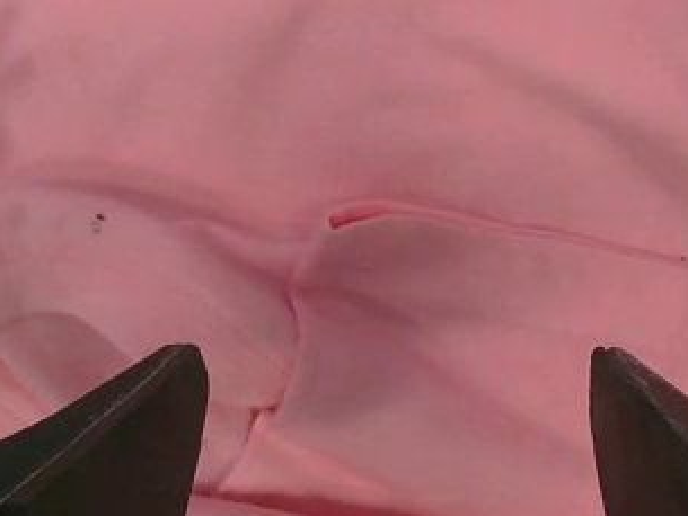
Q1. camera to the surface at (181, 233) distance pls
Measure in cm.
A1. 20.8cm

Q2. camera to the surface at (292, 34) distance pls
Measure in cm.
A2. 19.4cm

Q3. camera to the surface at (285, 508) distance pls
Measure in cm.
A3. 22.4cm

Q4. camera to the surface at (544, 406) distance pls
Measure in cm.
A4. 21.5cm

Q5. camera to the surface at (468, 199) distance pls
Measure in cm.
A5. 20.3cm

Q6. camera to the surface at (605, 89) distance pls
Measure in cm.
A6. 19.4cm

